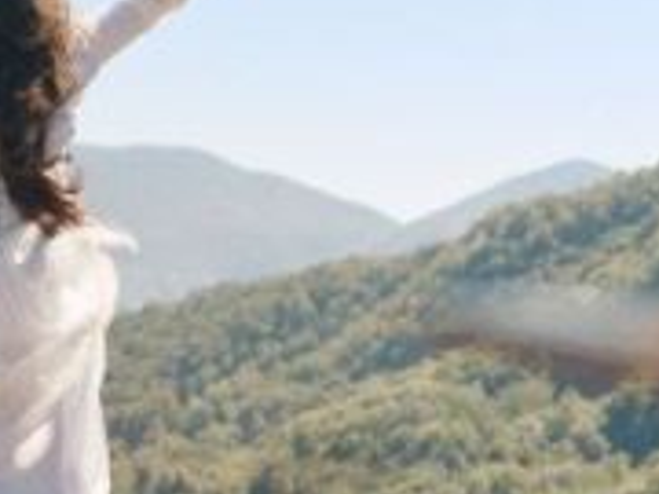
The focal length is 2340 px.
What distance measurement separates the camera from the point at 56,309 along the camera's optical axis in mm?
7103

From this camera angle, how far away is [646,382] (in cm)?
142

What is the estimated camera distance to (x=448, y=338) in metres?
1.46

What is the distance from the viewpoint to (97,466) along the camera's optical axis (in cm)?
745

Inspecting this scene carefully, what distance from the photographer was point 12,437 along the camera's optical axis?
7.08m

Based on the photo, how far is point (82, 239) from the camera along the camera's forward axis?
7.18 meters

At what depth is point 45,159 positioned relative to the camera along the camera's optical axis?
7.02 m

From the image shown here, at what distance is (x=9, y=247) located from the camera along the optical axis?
700 centimetres

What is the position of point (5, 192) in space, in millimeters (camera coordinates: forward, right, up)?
(7001, -971, 164)

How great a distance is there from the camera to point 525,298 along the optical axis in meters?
1.45
